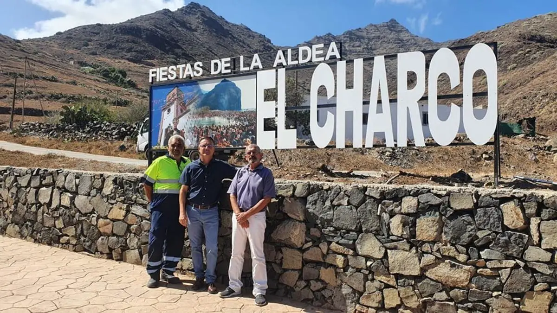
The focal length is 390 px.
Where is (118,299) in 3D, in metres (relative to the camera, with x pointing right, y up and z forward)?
(-1.71, -1.53, 4.21)

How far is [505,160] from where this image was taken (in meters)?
15.8

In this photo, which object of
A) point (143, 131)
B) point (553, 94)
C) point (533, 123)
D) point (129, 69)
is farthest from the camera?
point (129, 69)

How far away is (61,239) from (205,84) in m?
4.86

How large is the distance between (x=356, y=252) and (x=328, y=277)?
422mm

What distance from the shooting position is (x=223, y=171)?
180 inches

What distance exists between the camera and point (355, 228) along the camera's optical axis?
3.97m

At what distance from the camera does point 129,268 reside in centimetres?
529

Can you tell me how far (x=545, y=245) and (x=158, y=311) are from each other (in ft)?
11.6

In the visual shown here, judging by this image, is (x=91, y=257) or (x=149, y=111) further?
(x=149, y=111)

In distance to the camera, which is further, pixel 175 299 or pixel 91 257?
pixel 91 257

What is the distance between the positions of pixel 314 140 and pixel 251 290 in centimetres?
437

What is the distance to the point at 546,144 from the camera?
18359 mm

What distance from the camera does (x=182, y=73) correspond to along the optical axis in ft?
34.9

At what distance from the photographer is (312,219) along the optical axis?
423cm

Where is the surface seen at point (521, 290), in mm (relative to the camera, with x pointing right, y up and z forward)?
(2004, -1108, 3240)

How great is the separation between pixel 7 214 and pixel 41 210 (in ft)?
3.50

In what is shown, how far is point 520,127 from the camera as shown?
994 inches

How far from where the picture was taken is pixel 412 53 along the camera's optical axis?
7520mm

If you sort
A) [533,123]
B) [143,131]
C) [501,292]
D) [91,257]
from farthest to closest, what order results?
[533,123] → [143,131] → [91,257] → [501,292]

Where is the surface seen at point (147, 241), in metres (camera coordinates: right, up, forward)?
(-1.78, -1.17, 5.38)

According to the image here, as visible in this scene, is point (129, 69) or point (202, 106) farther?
point (129, 69)

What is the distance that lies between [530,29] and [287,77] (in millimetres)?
50720
